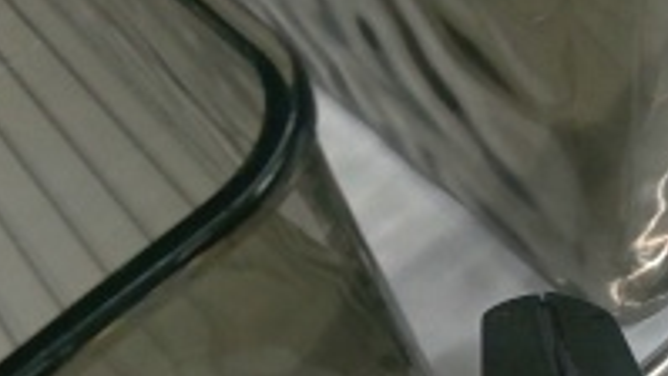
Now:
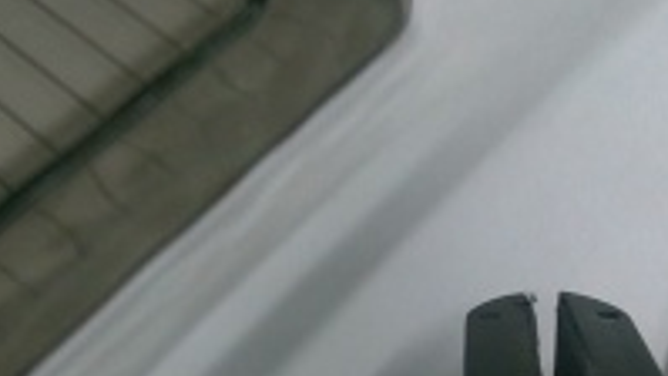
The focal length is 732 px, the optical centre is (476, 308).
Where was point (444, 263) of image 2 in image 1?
out of view
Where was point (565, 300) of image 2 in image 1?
on the gripper
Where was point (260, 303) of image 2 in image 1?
out of view
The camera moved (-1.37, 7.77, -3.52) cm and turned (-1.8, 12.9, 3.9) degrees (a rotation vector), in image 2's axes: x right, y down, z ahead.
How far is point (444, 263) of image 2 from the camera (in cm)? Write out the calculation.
In image 1: out of view, so can't triangulate
Depth ≈ 12.9 cm
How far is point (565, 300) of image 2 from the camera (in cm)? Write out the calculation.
In image 1: it moves with the camera, so can't triangulate
Depth ≈ 9.8 cm
